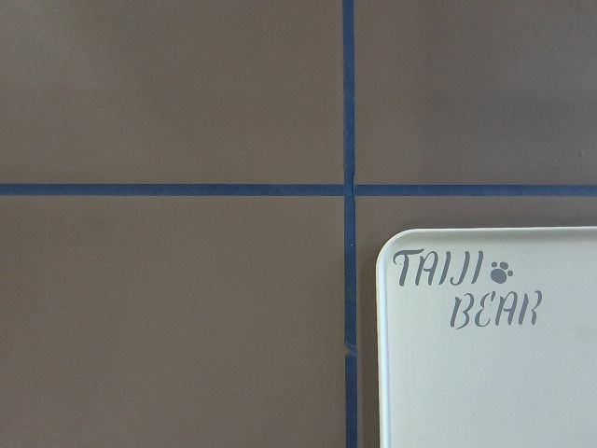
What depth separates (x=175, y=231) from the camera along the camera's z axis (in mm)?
366

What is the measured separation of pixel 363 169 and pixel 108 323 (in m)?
0.25

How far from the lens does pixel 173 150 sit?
0.37 meters

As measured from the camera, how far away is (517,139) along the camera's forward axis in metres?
0.38

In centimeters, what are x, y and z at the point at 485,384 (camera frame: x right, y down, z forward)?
(15.9, 13.4, 36.9)

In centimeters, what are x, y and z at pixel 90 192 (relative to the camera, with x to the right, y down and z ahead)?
(-17.5, -2.8, 36.4)

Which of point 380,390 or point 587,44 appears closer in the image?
point 380,390

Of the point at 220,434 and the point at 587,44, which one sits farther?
the point at 587,44

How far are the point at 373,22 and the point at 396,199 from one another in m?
0.16

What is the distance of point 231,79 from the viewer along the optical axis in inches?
14.66

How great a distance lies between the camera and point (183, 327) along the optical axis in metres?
0.36

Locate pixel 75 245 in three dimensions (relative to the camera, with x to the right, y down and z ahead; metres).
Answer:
(-0.187, 0.015, 0.362)

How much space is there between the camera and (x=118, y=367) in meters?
0.36

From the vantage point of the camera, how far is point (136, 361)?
361 millimetres

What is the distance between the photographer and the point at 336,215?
37.2 centimetres

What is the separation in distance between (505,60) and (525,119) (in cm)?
5.5

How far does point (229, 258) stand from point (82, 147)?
0.15m

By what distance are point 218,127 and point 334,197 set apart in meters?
0.12

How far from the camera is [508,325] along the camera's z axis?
0.37 m

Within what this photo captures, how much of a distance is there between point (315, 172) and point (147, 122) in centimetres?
14.9

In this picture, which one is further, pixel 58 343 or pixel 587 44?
pixel 587 44
